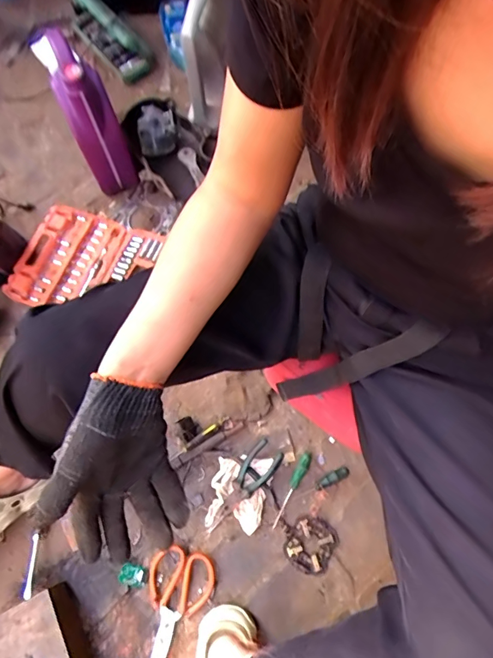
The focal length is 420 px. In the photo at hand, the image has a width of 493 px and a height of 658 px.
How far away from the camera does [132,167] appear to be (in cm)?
101.3

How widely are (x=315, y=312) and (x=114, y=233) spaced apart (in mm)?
611

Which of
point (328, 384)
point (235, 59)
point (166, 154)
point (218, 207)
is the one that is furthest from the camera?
point (166, 154)

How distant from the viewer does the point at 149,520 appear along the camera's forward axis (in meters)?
0.364

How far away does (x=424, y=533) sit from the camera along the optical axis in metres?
0.444

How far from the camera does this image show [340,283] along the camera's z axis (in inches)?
18.91

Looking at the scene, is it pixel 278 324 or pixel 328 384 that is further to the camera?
pixel 328 384

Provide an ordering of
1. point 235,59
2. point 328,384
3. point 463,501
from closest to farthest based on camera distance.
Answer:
point 235,59, point 463,501, point 328,384

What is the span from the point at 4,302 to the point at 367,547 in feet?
2.773

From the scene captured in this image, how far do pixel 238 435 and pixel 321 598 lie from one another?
0.306m

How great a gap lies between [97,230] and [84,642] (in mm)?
777

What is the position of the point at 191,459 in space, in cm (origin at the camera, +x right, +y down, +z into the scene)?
(-10.1, 24.1, 78.4)

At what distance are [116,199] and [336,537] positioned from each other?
2.791ft

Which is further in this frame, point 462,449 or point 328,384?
point 328,384

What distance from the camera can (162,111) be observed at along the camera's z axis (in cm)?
102.4

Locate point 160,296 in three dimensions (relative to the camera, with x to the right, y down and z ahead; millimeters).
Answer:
(-76, -29, 374)

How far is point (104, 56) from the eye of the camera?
115.3cm

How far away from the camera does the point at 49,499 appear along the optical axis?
0.322 meters

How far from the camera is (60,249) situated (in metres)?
0.905

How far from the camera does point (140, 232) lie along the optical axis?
3.116 ft

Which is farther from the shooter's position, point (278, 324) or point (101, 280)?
point (101, 280)

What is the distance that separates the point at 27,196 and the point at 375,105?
963mm

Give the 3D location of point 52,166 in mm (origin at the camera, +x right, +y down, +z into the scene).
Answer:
(-477, -399, 1042)
